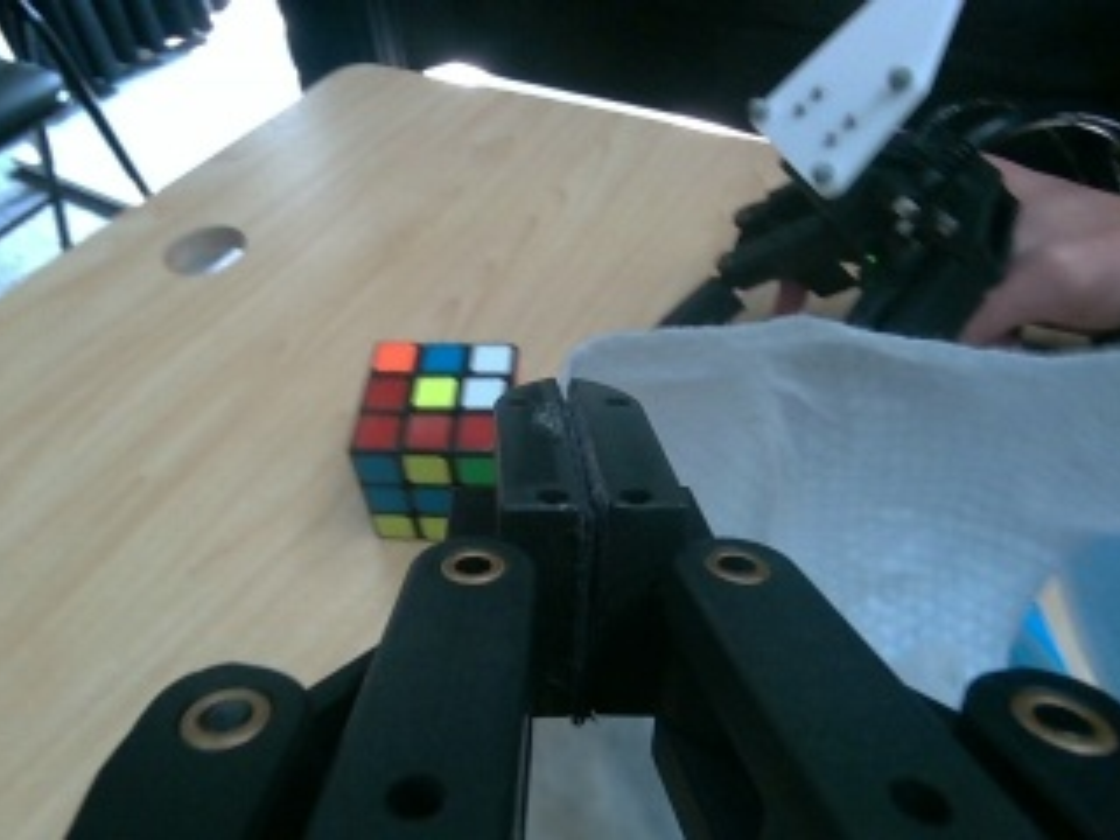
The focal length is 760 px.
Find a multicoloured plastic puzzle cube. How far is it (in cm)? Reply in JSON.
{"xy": [435, 383], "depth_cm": 28.2}
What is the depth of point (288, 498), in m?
0.32
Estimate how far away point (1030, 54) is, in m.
1.02
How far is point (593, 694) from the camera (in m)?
0.08
